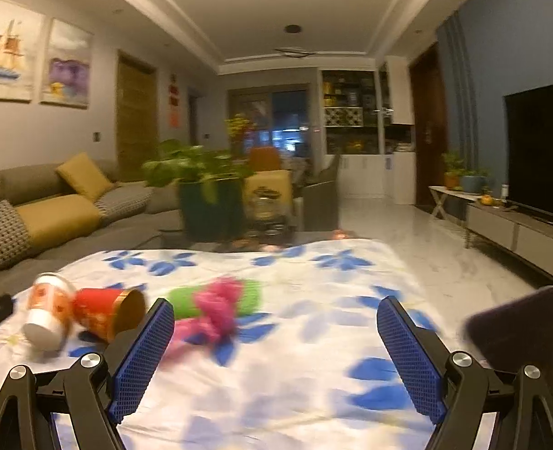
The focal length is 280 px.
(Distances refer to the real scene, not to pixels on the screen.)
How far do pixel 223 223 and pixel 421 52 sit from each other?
4.162m

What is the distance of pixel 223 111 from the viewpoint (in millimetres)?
4955

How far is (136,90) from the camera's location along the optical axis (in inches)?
111.41

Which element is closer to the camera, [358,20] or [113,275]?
[113,275]

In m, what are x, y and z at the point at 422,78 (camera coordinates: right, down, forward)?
(2.156, -2.172, 3.369)

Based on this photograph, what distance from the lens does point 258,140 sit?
16.468ft

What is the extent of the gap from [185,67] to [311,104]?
2294 mm

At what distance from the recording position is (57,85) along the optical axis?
158.3 centimetres

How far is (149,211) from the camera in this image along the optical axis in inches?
82.39

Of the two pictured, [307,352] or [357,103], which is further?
[357,103]

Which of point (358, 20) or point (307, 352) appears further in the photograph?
point (358, 20)

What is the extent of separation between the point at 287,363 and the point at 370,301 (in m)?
0.131

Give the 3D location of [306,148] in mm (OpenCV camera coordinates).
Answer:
(540, -1369, 4909)

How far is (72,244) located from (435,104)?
4.156m

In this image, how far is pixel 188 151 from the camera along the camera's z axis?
24.62 inches

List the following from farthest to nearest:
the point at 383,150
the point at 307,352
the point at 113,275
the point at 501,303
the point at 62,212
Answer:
the point at 383,150 → the point at 62,212 → the point at 501,303 → the point at 113,275 → the point at 307,352

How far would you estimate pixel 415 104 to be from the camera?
376.5 centimetres

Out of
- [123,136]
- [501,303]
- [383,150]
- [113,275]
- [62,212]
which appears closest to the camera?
[113,275]

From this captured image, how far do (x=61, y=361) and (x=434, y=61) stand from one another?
13.896 feet

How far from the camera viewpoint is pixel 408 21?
2.496 meters

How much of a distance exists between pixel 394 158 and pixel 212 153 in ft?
13.769

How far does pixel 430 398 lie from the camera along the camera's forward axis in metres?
0.062

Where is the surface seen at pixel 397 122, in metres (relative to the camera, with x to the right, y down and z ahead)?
(1.936, -1.645, 4.016)
